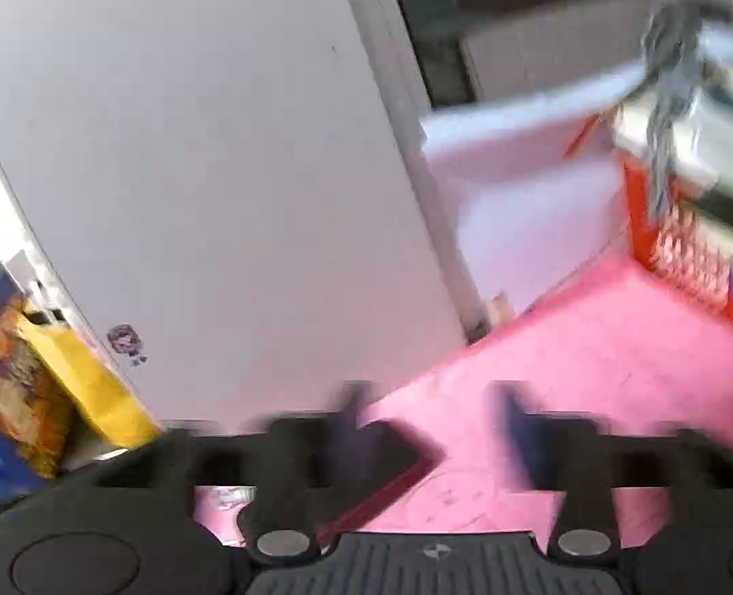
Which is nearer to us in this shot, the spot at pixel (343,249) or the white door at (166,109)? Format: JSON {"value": "white door at (166,109)"}
